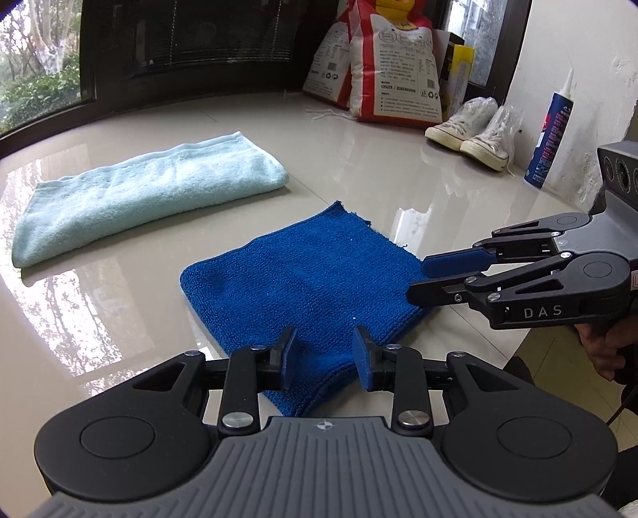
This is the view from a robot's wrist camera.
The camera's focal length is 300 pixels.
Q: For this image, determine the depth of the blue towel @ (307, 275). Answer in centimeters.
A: 21.0 cm
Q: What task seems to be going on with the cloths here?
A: Folding
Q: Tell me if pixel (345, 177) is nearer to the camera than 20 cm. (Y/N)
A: N
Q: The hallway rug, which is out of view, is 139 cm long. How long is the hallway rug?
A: 139 cm
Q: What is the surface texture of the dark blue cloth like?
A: It has a fuzzy, looped texture like terry or microfiber.
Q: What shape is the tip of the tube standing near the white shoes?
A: A narrow, pointed cone
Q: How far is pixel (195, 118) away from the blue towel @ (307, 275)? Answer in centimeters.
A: 52.3 cm
